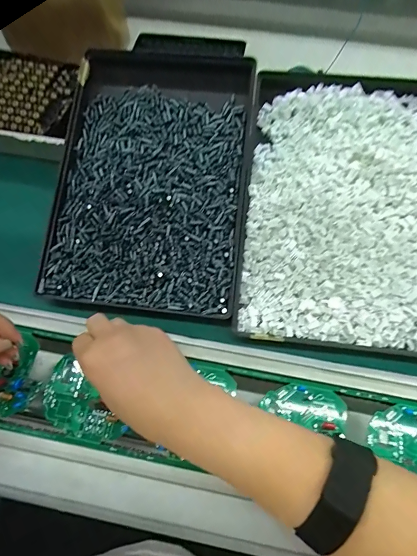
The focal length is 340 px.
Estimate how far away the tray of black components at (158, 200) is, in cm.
35.3
